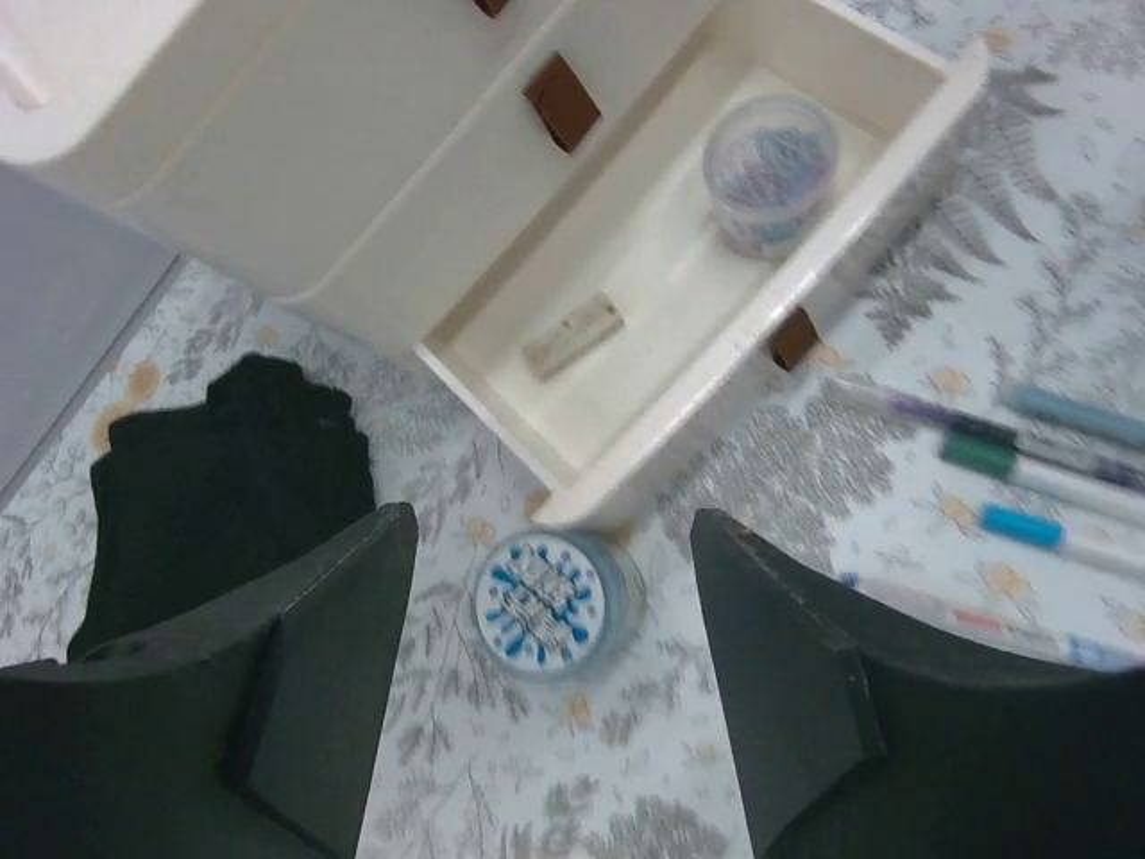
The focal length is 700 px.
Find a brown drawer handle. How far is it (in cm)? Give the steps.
Position in the image: (559, 97)
Opposite edges: (540, 71), (584, 137)
Size in the image = √((584 - 540)² + (137 - 71)²) = 79 px
True size ≈ 3.2 cm
Distance from the camera = focal length × true size / size in the image = 700 × 3.2 / 79 = 28.4 cm
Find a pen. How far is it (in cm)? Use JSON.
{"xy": [992, 460], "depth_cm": 31.2}
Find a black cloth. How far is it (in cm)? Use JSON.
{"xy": [220, 491], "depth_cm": 42.3}
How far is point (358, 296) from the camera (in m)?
0.28
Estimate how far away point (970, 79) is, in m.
0.28
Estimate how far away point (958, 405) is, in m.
0.33
